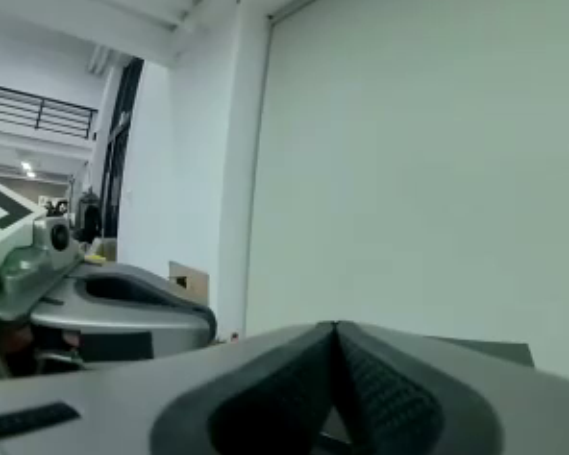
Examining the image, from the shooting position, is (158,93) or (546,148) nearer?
(546,148)

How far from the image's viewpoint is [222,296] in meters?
1.594

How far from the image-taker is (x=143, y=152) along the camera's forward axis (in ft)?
9.532

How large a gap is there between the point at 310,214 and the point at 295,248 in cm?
19.4

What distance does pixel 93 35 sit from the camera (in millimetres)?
2007

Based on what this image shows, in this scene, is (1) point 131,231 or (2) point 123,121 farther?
(2) point 123,121

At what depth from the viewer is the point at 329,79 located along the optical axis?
1.321 m

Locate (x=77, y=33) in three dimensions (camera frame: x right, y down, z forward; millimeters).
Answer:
(-1824, -1536, 1921)

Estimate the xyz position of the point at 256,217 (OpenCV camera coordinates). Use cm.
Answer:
(-16.1, -5.3, 168.3)

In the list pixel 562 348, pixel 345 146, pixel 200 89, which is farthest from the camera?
pixel 200 89

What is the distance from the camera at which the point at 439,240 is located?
3.052 feet

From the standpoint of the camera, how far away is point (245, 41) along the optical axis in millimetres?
1663

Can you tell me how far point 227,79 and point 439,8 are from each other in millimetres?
1278

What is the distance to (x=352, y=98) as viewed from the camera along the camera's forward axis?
47.83 inches

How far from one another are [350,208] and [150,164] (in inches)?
85.10

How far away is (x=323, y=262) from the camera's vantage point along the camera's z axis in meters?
1.315

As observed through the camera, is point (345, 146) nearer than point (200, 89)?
Yes

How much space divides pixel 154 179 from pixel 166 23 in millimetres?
1516

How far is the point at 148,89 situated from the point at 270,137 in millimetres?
2396

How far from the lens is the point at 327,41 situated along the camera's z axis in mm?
1342

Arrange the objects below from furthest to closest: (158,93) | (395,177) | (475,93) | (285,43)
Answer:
(158,93) → (285,43) → (395,177) → (475,93)

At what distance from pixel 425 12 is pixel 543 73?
580 mm

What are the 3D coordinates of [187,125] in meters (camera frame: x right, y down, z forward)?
(-0.740, -0.737, 2.066)
